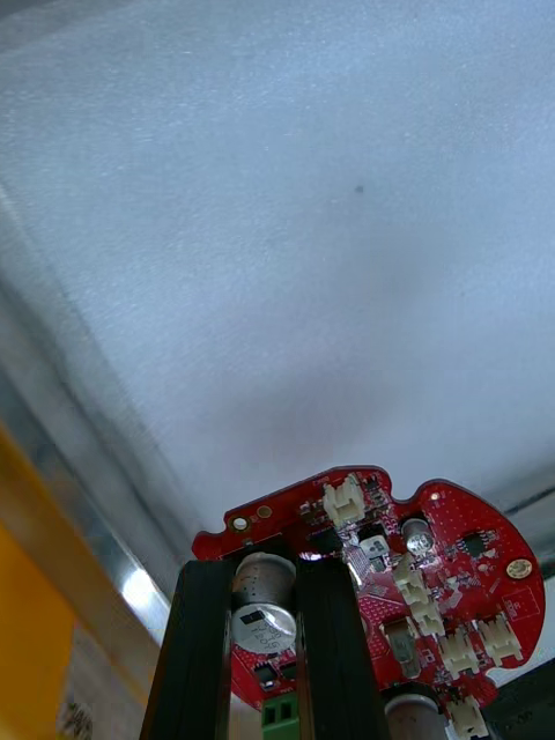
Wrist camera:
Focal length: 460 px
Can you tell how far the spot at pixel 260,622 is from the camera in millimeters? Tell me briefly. Maybe 95 millimetres.
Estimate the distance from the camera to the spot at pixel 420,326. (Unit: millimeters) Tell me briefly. Somewhere near 161 millimetres.
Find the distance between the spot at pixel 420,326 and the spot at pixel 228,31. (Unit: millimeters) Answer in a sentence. That's roughly 108 millimetres.
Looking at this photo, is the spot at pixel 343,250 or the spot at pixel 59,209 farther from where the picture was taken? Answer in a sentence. The spot at pixel 343,250, it's more distant.
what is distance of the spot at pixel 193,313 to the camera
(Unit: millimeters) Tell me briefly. About 144 millimetres.
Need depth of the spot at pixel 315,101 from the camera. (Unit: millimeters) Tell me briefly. Roughly 131 millimetres.
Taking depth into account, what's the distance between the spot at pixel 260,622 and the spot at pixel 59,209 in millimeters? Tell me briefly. Somewhere around 117 millimetres.
